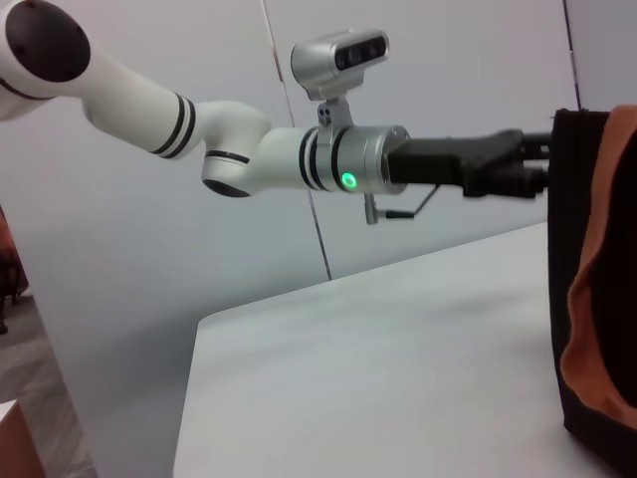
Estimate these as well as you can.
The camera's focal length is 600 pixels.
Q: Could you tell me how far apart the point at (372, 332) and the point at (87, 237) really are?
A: 42.5 centimeters.
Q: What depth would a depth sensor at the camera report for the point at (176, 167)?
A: 81.8 centimeters.
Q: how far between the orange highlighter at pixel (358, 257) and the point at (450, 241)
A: Not in this picture.
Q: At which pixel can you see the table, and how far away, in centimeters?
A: (378, 378), 52.8 centimeters
